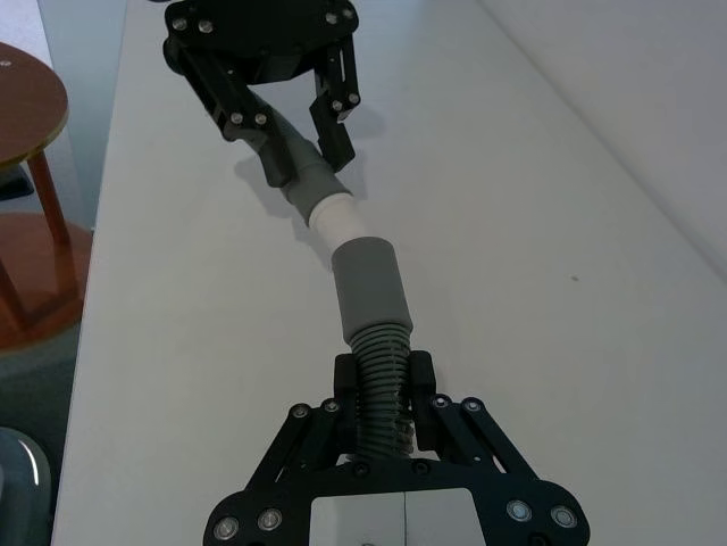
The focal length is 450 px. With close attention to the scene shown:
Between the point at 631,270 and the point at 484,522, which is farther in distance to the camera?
the point at 631,270

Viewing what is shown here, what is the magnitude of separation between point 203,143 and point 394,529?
0.295 meters

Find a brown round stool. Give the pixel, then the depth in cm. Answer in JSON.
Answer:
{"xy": [25, 108], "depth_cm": 70.3}

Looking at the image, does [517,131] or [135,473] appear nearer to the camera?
[135,473]

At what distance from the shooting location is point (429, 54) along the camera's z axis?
1.661ft

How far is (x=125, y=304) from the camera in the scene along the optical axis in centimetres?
23.8

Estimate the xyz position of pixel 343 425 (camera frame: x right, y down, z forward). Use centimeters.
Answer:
(-0.7, 4.9, 14.3)

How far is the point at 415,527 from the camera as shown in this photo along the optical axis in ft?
0.319

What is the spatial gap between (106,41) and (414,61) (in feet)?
2.984

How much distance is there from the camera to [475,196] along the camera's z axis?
35.8cm

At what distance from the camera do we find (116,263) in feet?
0.829

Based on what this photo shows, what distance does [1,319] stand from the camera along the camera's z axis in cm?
90.1

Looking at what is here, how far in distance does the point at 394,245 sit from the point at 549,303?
0.365ft

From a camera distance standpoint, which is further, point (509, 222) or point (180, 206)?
point (509, 222)

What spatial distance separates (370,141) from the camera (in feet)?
1.221

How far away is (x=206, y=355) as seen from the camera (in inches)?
8.93

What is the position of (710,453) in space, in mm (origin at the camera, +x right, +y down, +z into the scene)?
(199, 104, 256)

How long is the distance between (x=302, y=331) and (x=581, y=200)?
0.936 ft
